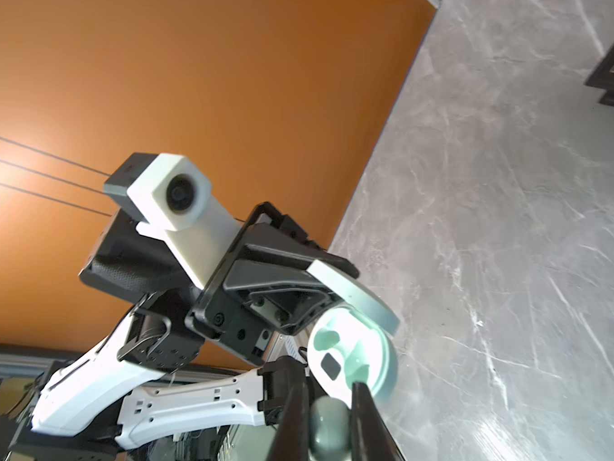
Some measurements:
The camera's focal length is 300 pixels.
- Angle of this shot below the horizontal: 25°
